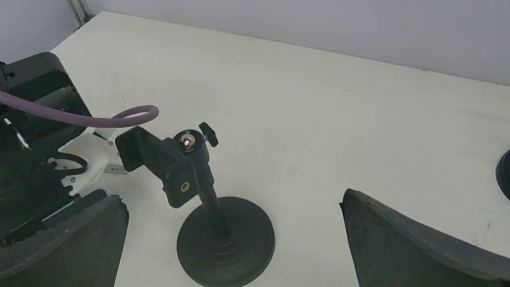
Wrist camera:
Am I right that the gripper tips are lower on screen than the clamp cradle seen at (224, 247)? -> no
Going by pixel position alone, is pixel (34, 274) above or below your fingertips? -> below
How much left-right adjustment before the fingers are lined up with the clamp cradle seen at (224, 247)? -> left: 1.3 cm
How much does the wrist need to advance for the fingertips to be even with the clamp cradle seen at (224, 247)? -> 10.8 cm
